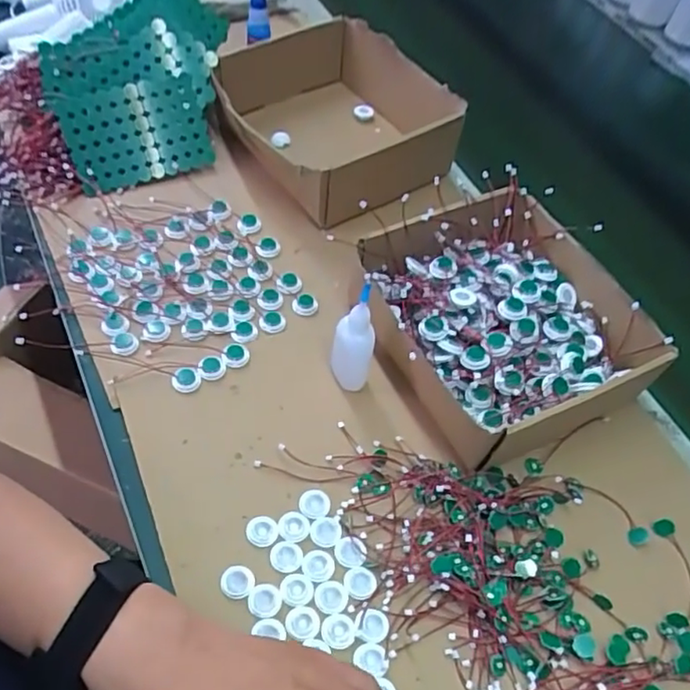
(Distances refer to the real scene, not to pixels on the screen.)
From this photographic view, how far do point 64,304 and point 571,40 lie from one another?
0.934m

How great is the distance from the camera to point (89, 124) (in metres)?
0.628

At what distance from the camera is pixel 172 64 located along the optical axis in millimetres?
660

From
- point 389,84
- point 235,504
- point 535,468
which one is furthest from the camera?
point 389,84

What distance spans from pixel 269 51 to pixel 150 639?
2.050 ft

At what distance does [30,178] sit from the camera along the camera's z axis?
0.619 m

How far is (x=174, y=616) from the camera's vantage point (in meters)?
0.324

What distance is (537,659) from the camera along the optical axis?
1.283 feet

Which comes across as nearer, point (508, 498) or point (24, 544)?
point (24, 544)

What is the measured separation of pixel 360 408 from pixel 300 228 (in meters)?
0.212

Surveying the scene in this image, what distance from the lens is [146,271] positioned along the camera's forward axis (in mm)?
564

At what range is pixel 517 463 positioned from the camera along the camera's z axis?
1.610 feet

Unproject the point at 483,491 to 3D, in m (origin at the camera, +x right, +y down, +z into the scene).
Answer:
(0.104, 0.113, 0.458)

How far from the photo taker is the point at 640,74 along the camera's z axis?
0.957 meters

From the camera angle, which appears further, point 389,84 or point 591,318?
point 389,84

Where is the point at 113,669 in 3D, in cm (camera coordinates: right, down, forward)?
(-12.2, 17.1, 29.4)

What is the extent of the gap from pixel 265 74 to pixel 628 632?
0.652 metres

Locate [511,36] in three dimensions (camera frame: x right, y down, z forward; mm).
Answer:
(291, -536, 1203)

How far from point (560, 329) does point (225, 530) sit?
314 mm

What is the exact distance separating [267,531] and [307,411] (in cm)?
10.6

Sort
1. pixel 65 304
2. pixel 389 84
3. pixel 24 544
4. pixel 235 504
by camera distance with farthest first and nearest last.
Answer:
pixel 389 84, pixel 65 304, pixel 235 504, pixel 24 544

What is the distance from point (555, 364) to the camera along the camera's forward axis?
0.500 m

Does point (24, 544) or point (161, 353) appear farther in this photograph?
point (161, 353)
